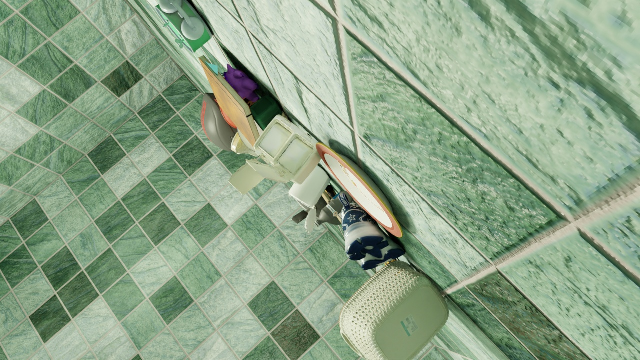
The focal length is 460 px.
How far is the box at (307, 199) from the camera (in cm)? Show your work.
Edges: (324, 170), (305, 228)
Physical size across the view ≈ 15.4 cm
Size in pixels = √((324 - 305)² + (228 - 170)²) = 61 px
Distance = focal length × physical size / size in pixels = 460 × 15.4 / 61 = 116.1 cm
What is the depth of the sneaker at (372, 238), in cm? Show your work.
Edges: (337, 196), (398, 258)
Physical size across the view ≈ 19.6 cm
Size in pixels = √((398 - 337)² + (258 - 196)²) = 87 px
Distance = focal length × physical size / size in pixels = 460 × 19.6 / 87 = 103.6 cm
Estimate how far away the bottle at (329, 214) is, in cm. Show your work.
Edges: (318, 225), (352, 198)
Physical size across the view ≈ 10.5 cm
Size in pixels = √((352 - 318)² + (225 - 198)²) = 43 px
Distance = focal length × physical size / size in pixels = 460 × 10.5 / 43 = 112.3 cm
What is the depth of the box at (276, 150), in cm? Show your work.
Edges: (231, 148), (316, 149)
Physical size across the view ≈ 17.2 cm
Size in pixels = √((316 - 231)² + (149 - 148)²) = 85 px
Distance = focal length × physical size / size in pixels = 460 × 17.2 / 85 = 93.1 cm
